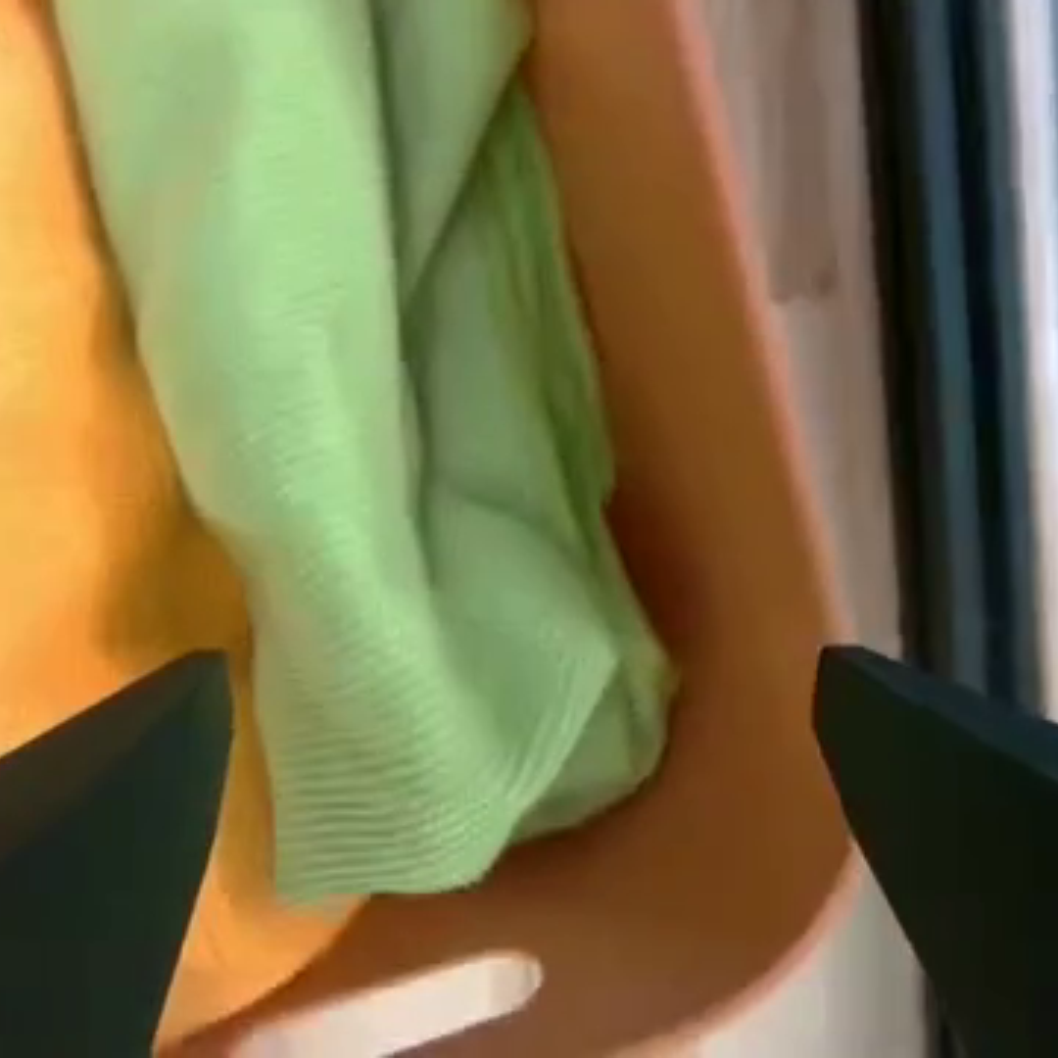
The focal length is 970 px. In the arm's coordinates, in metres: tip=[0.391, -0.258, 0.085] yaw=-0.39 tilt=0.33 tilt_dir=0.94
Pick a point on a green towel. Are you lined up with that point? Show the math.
Green towel: at (318, 142)
Going straight down, the gripper lands at: (523, 657)
Gap right in the picture ~ -0.027 m
Gap up in the picture ~ 0.068 m
Picture right, in the arm's axes = (cos(yaw), sin(yaw)) = (cos(-0.39), sin(-0.39)) = (0.925, -0.380)
Picture up, in the arm's axes = (-sin(yaw), cos(yaw)) = (0.380, 0.925)
Move = gap right * picture right + gap up * picture up = -0.027 * (0.925, -0.380) + 0.068 * (0.380, 0.925) = (0.001, 0.073) m
Target = tip + move = (0.391, -0.258) + (0.001, 0.073) = (0.392, -0.185) m
Distance to move = sqrt(0.001**2 + 0.073**2) = 0.073 m
Lined up (within 0.02 m)? 0.073 >= 0.02, so no
